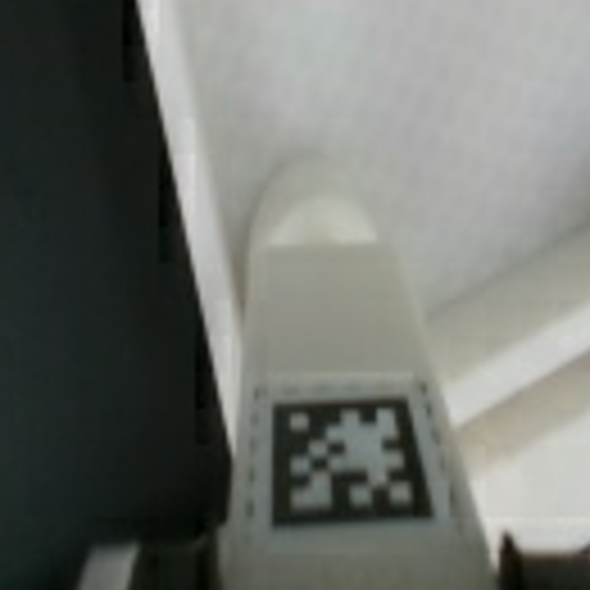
The camera is separated from the surface at <56, 347> by 0.187 m.
The estimated depth of the surface at <583, 401> from the camera is 0.176 m.
Seen from the camera, the surface at <492, 174> lies at a depth of 0.189 m.
The surface at <506, 215> is at a depth of 0.191 m.
The camera is separated from the surface at <533, 292> by 0.195 m.
The surface at <179, 524> appears at a camera distance of 0.199 m.
The camera's distance to the surface at <179, 229> comes out to 0.184 m.
distance from the surface at <506, 215> to the surface at <56, 347> is roughly 0.119 m
